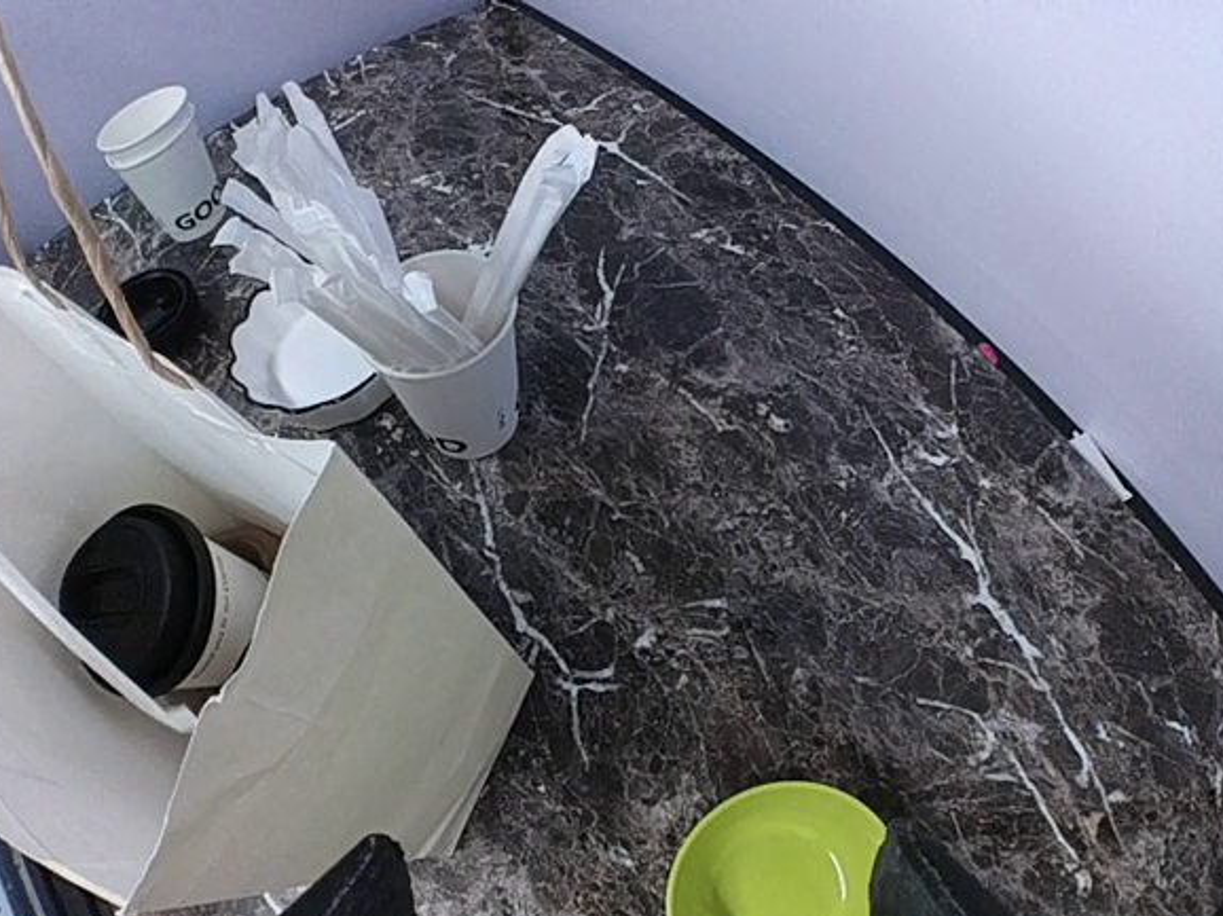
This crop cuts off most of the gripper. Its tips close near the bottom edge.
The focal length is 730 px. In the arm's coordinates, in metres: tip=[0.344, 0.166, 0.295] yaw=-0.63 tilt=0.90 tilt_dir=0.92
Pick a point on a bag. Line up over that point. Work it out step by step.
Bag: pixel (369, 707)
Spot straight below the gripper: (631, 848)
Error right in the picture ≈ -0.076 m
Error up in the picture ≈ 0.038 m
Picture right, in the arm's axes = (cos(yaw), sin(yaw)) = (cos(-0.63), sin(-0.63)) = (0.808, -0.589)
Picture up, in the arm's axes = (-sin(yaw), cos(yaw)) = (0.589, 0.808)
Move = error right · picture right + error up · picture up = -0.076 · (0.808, -0.589) + 0.038 · (0.589, 0.808) = (-0.039, 0.075) m
New position = tip + move = (0.344, 0.166) + (-0.039, 0.075) = (0.305, 0.241) m
Length of the move = √((-0.039)² + 0.075²) = 0.085 m
Lined up already (within 0.02 m)? 0.085 ≥ 0.02, so no
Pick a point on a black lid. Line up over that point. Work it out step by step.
Black lid: pixel (138, 587)
Spot straight below the gripper: (631, 848)
Error right in the picture ≈ -0.214 m
Error up in the picture ≈ 0.089 m
Picture right, in the arm's axes = (cos(yaw), sin(yaw)) = (cos(-0.63), sin(-0.63)) = (0.808, -0.589)
Picture up, in the arm's axes = (-sin(yaw), cos(yaw)) = (0.589, 0.808)
Move = error right · picture right + error up · picture up = -0.214 · (0.808, -0.589) + 0.089 · (0.589, 0.808) = (-0.120, 0.198) m
New position = tip + move = (0.344, 0.166) + (-0.120, 0.198) = (0.224, 0.364) m
Length of the move = √((-0.120)² + 0.198²) = 0.232 m
Lined up already (within 0.02 m)? 0.232 ≥ 0.02, so no
